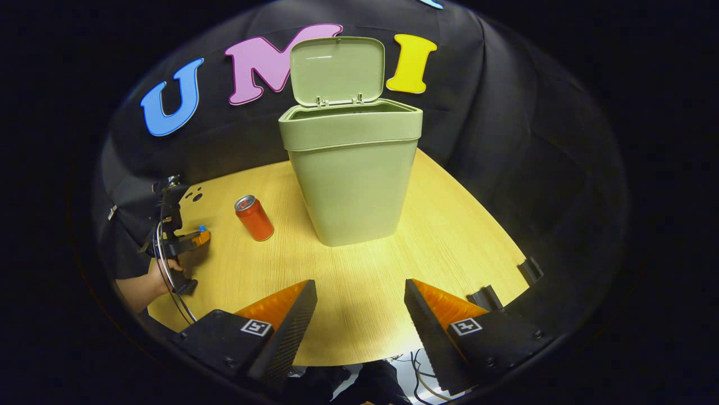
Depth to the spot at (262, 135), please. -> That's 20.5 inches.
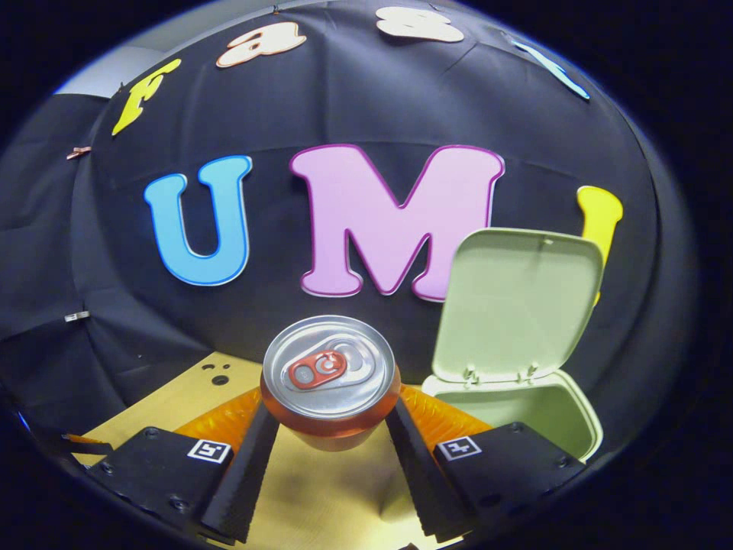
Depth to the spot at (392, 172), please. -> That's 13.8 inches.
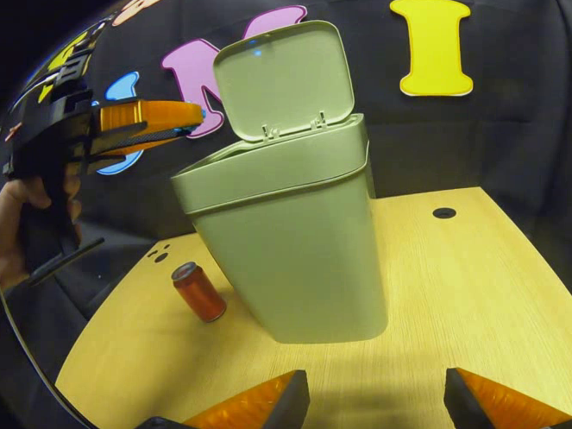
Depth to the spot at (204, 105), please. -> That's 23.5 inches.
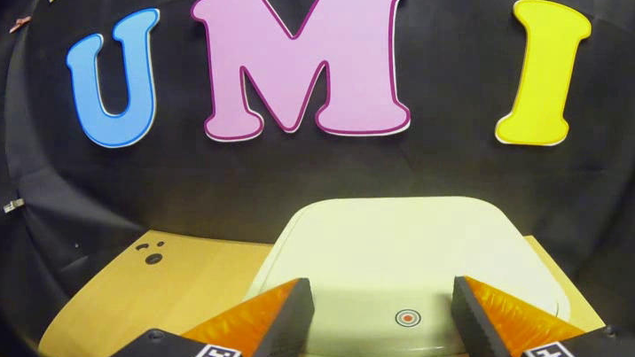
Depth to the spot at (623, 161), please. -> That's 13.6 inches.
